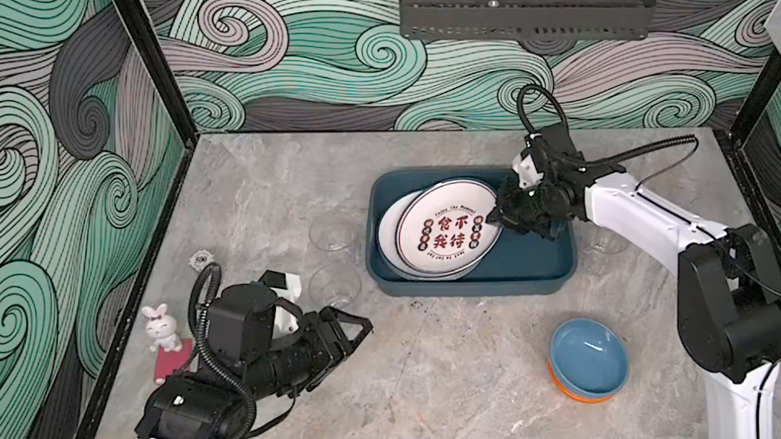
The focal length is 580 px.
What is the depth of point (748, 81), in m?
1.187
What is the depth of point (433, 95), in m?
1.217
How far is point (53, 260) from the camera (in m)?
0.853
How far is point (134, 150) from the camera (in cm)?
107.4
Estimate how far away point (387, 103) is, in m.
1.222
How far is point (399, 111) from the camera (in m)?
1.249
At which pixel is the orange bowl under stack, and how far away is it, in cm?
(596, 400), 84.4 cm
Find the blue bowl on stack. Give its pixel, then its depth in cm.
(588, 357), 86.4 cm
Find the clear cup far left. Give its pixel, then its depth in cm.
(331, 234), 106.2 cm
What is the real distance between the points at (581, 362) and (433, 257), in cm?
29.0
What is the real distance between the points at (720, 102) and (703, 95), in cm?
5.0
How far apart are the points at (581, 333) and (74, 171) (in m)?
0.816
